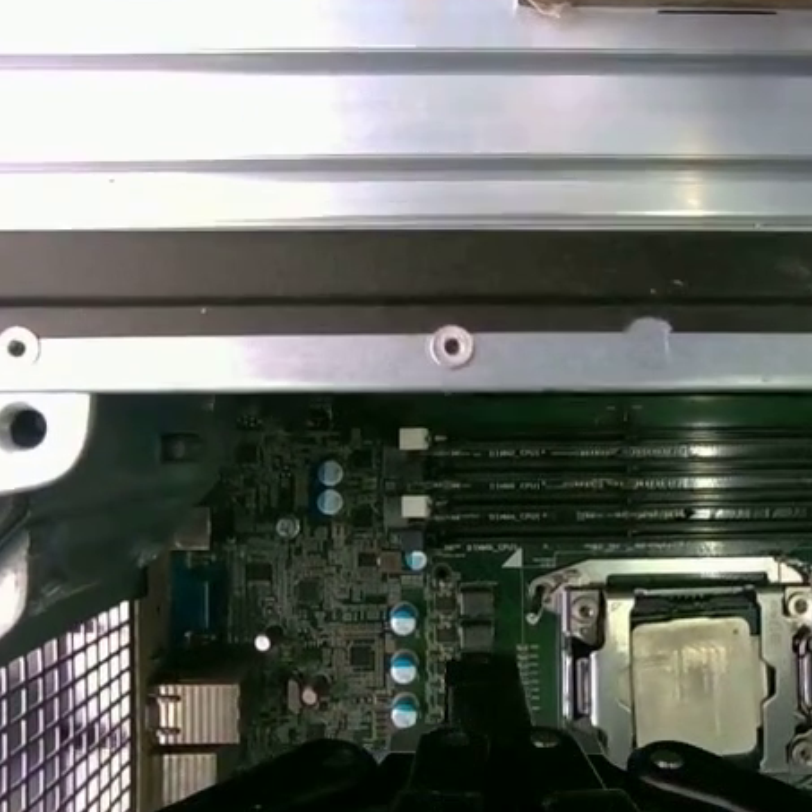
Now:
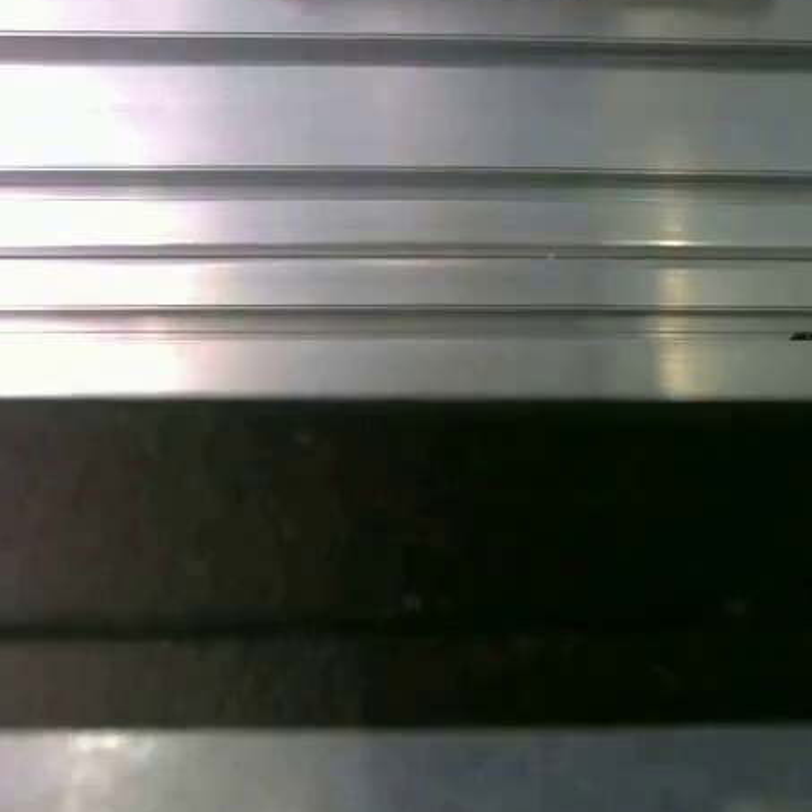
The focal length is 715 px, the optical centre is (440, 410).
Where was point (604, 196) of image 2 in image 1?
[794, 181]
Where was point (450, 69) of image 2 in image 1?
[673, 78]
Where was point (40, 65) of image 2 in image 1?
[345, 75]
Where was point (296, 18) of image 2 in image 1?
[546, 37]
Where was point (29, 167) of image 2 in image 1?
[337, 158]
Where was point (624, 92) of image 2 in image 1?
[810, 96]
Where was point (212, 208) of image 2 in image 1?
[484, 191]
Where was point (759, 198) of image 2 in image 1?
out of view
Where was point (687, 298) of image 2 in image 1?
out of view
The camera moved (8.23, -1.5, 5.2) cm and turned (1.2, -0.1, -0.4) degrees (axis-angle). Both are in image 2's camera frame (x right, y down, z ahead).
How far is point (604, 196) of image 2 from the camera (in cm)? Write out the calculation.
Match in image 1: (794, 181)
Lens distortion: small
Without the rotation = (794, 181) rotated by (-1.2, 0.1, 0.4) degrees = (795, 200)
Disparity in x = 795 − 604 = 191 px
Pixels from centre = 795 − 440 = 355 px
Depth = (focal length × move right − pixels from centre × move ahead) ÷ disparity = (715 × 8.23 − 355 × 5.2) ÷ 191 = (5884.45 − 1846) ÷ 191 = 4038.45 ÷ 191 = 21.1 cm
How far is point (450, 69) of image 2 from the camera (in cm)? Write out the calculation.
Match in image 1: (673, 78)
Lens distortion: small
Without the rotation = (673, 78) rotated by (-1.2, 0.1, 0.4) degrees = (674, 97)
Disparity in x = 674 − 450 = 224 px
Pixels from centre = 674 − 440 = 234 px
Depth = (focal length × move right − pixels from centre × move ahead) ÷ disparity = (715 × 8.23 − 234 × 5.2) ÷ 224 = (5884.45 − 1216.8) ÷ 224 = 4667.65 ÷ 224 = 20.8 cm
